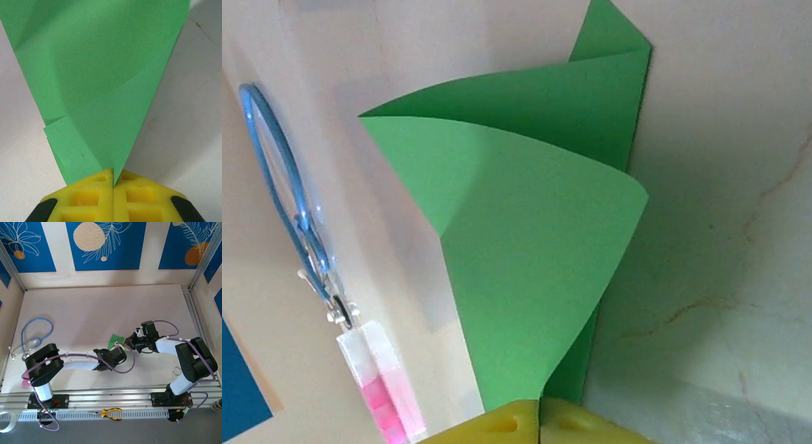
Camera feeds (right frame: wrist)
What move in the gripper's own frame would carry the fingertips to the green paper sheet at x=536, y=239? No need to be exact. Left: 0 cm, up: 3 cm, forward: 3 cm.
